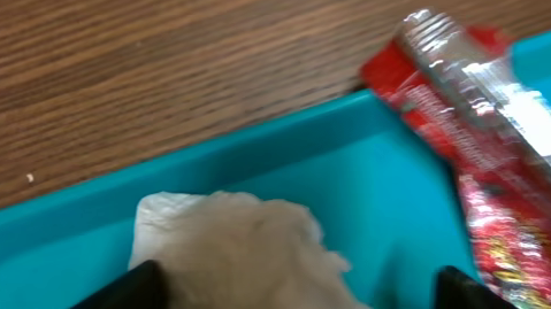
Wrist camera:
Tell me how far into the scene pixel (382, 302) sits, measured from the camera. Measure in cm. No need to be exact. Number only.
13

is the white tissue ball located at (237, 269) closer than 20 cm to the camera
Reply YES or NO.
YES

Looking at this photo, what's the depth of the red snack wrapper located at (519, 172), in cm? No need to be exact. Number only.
10

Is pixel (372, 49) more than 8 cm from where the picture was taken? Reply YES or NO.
YES

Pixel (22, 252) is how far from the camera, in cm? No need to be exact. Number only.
13

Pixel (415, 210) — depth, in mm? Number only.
133

